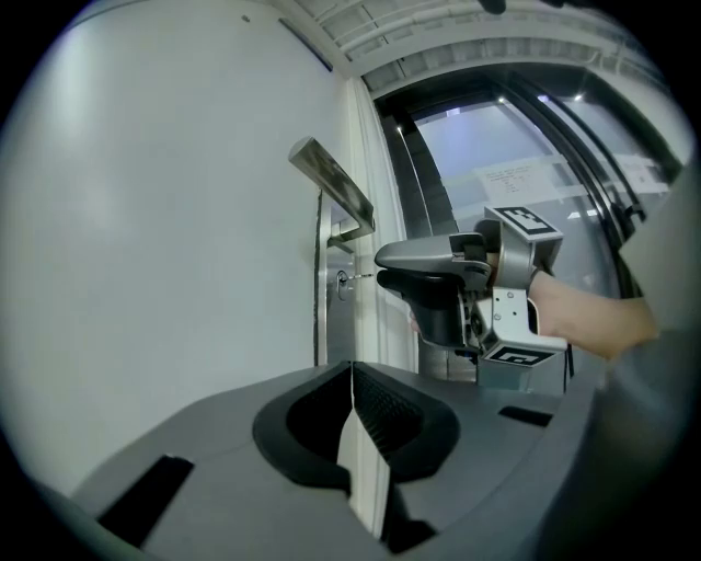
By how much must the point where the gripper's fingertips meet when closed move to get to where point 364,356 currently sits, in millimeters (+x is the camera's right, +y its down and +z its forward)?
(10, 52, 108)

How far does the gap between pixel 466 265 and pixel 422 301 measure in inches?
2.30

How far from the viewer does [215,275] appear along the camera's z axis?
0.316 feet

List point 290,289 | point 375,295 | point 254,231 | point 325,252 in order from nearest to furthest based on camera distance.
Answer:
point 254,231 → point 290,289 → point 325,252 → point 375,295

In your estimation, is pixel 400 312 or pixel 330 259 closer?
pixel 330 259

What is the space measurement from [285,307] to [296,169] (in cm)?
16.8

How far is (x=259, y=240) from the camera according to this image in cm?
13.0

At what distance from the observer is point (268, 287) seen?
0.133 metres

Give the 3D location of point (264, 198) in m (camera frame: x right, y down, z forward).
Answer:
(-0.083, -0.079, 0.138)

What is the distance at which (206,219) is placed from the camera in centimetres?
9.3

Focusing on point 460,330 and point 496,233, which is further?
point 460,330

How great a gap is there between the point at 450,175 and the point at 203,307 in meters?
0.898

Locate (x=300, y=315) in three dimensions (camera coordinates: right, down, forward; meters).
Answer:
(-0.050, 0.033, 0.158)

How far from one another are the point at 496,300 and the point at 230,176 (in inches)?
9.35

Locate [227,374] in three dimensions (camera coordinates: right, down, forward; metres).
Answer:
(-0.086, 0.065, 0.090)

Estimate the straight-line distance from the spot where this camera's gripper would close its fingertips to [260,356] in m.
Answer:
0.081

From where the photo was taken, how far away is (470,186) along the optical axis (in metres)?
0.549

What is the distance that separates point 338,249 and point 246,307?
0.130m

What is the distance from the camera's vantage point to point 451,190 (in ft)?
1.946

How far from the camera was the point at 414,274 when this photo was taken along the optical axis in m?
0.157

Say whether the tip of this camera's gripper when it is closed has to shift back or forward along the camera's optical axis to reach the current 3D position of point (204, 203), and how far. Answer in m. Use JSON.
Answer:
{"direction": "back", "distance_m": 0.019}

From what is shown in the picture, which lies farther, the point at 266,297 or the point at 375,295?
the point at 375,295

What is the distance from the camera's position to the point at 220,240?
0.102m

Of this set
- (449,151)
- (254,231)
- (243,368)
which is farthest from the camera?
(449,151)

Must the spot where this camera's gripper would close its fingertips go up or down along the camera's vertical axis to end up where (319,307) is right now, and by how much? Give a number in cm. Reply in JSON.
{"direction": "up", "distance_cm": 2.5}

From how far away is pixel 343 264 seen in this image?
21.2cm

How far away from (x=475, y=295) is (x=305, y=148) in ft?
0.619
